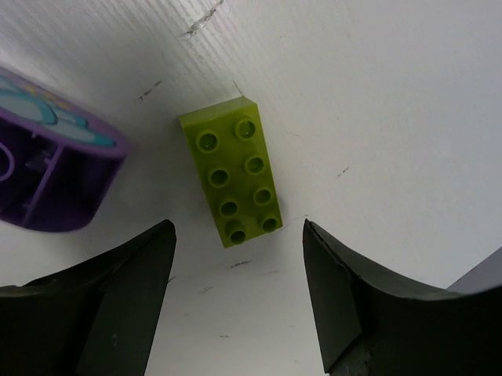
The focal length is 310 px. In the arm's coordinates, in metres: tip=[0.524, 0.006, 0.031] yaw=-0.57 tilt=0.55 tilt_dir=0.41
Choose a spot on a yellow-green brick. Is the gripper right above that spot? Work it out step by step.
Yellow-green brick: pixel (233, 179)
Going straight down, the gripper lands at: (238, 226)
Offset right in the image ≈ -0.003 m
Offset up in the image ≈ 0.027 m
Image right, in the arm's axes = (cos(yaw), sin(yaw)) = (cos(-0.57), sin(-0.57)) = (0.842, -0.540)
Image up, in the arm's axes = (-sin(yaw), cos(yaw)) = (0.540, 0.842)
Move = offset right × image right + offset up × image up = -0.003 × (0.842, -0.540) + 0.027 × (0.540, 0.842) = (0.012, 0.024) m
New position = tip + move = (0.524, 0.006) + (0.012, 0.024) = (0.536, 0.030) m
Distance to move = √(0.012² + 0.024²) = 0.027 m
Lined up (within 0.02 m)? 0.027 ≥ 0.02, so no
